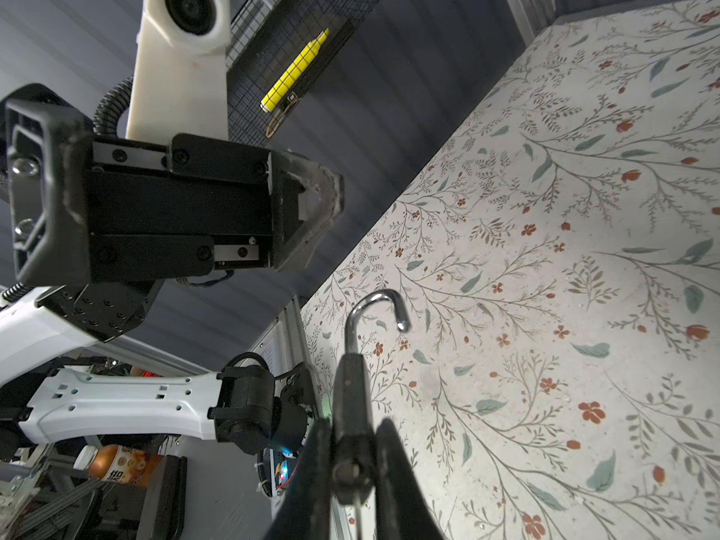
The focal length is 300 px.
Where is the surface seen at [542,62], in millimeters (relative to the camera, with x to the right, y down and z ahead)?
(308, -330, 511)

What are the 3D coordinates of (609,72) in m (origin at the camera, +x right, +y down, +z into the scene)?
(0.334, -0.247, 0.405)

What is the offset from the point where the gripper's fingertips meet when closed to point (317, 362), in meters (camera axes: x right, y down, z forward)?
(-0.073, 0.103, 0.441)

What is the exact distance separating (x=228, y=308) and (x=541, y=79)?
0.734 m

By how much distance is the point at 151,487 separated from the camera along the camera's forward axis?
650 mm

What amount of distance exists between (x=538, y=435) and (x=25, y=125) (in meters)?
0.366

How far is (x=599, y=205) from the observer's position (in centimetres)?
33.0

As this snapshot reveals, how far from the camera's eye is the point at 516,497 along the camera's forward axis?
0.259 metres

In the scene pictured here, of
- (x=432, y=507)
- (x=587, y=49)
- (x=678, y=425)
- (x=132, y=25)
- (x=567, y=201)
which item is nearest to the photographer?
(x=678, y=425)

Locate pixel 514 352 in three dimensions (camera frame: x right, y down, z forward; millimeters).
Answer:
(159, 79, 317)

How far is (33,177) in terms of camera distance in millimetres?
108

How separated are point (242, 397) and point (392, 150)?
50.8 cm

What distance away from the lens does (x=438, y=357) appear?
375mm

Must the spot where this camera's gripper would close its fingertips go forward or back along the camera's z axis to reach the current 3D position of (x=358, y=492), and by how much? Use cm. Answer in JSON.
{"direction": "back", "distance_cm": 2.7}

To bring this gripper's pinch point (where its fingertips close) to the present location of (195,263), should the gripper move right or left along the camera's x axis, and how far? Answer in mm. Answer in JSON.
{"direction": "left", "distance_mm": 82}

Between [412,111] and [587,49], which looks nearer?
[587,49]

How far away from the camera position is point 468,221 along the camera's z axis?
1.482 ft

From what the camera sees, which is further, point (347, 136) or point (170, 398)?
point (347, 136)

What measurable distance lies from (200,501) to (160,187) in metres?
0.649

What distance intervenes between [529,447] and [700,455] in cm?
10.4

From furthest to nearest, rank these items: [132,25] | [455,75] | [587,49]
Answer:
[455,75] → [587,49] → [132,25]

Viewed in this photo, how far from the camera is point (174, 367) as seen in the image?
2.291 ft

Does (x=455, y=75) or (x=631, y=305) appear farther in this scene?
(x=455, y=75)

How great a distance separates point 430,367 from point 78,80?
0.627 metres

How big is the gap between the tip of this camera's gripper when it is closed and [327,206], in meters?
0.079

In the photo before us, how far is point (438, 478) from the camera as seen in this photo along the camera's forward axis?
0.309 meters

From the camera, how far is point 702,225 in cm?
26.2
